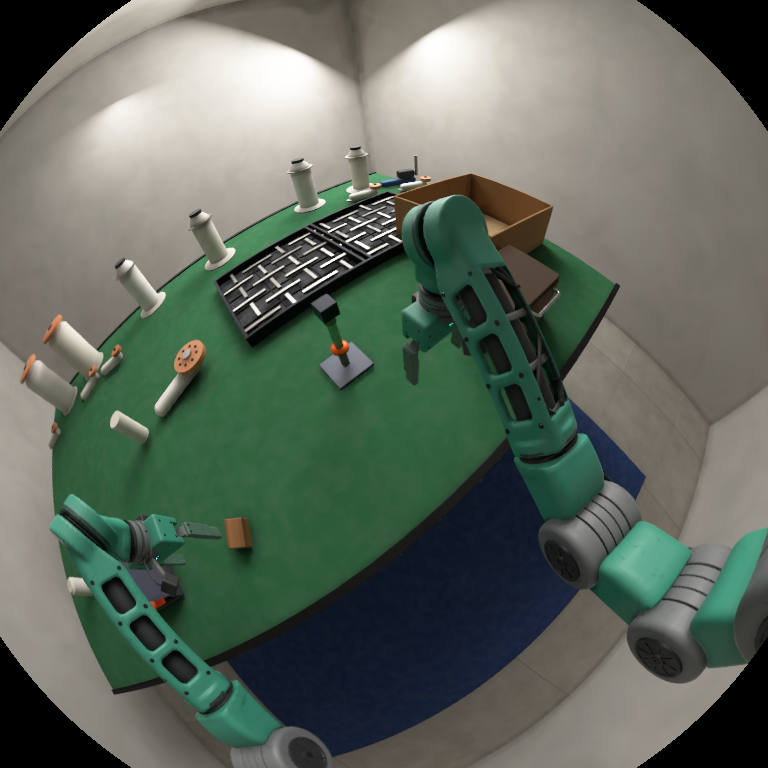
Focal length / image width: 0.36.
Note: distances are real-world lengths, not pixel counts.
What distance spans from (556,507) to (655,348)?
2256mm

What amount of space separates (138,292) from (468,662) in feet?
7.639

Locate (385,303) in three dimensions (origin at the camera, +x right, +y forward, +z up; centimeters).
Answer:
(0.5, 82.0, 24.5)

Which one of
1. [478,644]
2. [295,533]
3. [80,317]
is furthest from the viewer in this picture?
[80,317]

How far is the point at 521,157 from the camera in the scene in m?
1.356

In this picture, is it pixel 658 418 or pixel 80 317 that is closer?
pixel 658 418

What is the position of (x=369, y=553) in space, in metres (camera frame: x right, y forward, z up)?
(-0.030, 0.491, -0.345)

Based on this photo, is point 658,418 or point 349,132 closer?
point 658,418

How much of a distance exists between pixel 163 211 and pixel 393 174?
92.99 inches

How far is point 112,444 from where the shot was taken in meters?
0.661

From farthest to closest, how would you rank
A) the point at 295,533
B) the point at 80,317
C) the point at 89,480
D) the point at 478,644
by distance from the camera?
the point at 80,317, the point at 478,644, the point at 89,480, the point at 295,533

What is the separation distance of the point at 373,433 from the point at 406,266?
603mm

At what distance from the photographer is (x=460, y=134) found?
5.078 ft

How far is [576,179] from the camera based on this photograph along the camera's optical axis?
1165 millimetres

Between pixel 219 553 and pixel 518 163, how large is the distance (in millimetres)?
2626

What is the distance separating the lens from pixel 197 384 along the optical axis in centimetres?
74.3

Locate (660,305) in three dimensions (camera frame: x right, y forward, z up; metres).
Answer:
(1.922, 1.179, 0.546)

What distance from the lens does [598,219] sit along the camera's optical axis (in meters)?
1.239

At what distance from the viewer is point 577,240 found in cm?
149.0

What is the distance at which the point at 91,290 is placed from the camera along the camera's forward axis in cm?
138.2

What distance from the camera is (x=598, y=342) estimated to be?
1565 mm

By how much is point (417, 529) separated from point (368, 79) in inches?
137.21

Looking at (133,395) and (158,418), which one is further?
(133,395)
